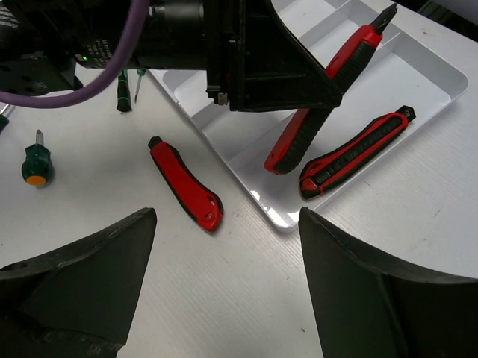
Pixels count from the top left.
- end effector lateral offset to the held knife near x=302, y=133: Right: 6 cm
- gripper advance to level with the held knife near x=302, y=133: 11 cm
